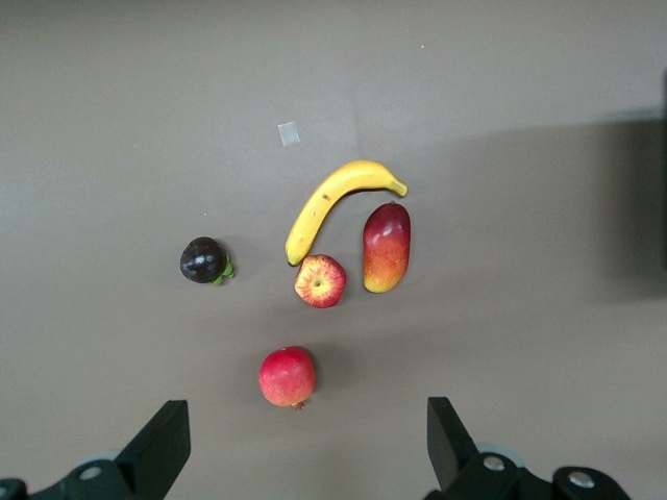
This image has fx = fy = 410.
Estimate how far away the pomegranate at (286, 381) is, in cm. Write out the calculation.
True size ~ 7.7 cm
Edge pixels: (286, 347), (286, 405)
Size in the image = 405 - 347 = 58 px
Depth = focal length * true size / size in the image = 410 * 7.7 / 58 = 54.4 cm
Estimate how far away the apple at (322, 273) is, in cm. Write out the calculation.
True size ~ 6.7 cm
Edge pixels: (311, 304), (329, 256)
Size in the image = sqrt((329 - 311)**2 + (304 - 256)**2) = 51 px
Depth = focal length * true size / size in the image = 410 * 6.7 / 51 = 53.9 cm
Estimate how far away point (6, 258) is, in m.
0.578
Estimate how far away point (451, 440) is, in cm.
11.8
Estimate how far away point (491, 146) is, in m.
0.554
